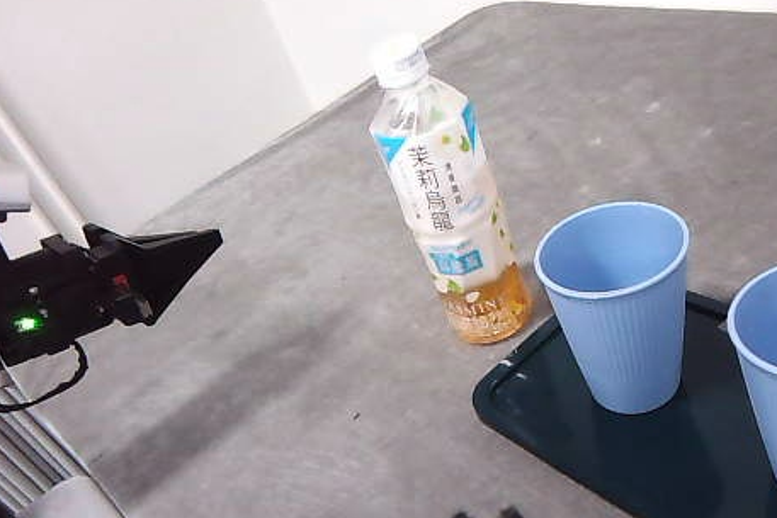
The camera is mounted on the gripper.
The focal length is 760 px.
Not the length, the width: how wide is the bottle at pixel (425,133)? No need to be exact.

Approx. 0.06 m

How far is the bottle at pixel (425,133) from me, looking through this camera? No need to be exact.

Approx. 0.42 m

